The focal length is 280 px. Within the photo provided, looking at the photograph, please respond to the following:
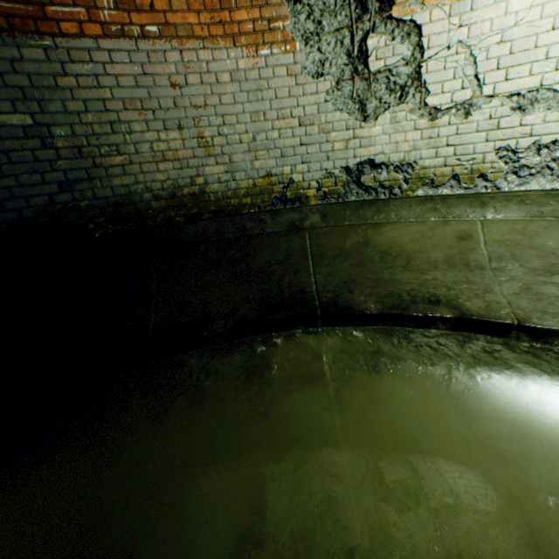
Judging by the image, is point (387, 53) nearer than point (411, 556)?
No

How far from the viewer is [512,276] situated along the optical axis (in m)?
2.17

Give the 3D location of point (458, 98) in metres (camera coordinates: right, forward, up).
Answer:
(1.65, 2.57, 1.67)

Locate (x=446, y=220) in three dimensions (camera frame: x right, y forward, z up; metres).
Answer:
(1.71, 2.85, 0.60)

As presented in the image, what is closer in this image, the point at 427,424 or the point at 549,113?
the point at 427,424

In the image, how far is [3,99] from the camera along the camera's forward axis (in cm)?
225

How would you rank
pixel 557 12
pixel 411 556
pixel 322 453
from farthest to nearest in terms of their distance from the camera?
pixel 557 12 > pixel 322 453 > pixel 411 556

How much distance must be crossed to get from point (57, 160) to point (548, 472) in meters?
3.81

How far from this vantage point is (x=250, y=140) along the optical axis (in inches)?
119

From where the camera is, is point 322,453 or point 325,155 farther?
point 325,155

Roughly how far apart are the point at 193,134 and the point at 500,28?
2822 mm

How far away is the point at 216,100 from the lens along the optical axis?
2.84 metres

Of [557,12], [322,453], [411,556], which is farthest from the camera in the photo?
[557,12]

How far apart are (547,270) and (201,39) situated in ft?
11.7

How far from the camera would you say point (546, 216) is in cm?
250

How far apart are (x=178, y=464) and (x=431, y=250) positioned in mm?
2589

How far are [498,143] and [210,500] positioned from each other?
11.3 ft

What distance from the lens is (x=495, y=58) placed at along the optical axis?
236 cm

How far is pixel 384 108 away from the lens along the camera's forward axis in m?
2.80

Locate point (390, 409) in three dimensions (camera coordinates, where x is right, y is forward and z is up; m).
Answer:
(0.55, 1.39, -0.64)

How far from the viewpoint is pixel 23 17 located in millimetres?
2182

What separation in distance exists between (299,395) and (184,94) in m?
2.93

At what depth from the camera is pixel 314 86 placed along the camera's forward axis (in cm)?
284
